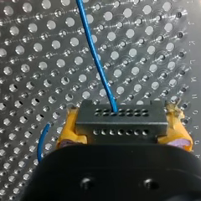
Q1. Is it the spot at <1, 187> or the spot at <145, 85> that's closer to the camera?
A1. The spot at <145, 85>

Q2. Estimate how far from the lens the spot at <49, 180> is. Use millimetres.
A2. Approx. 75 mm

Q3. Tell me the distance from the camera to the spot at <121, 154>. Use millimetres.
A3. Approx. 82 mm

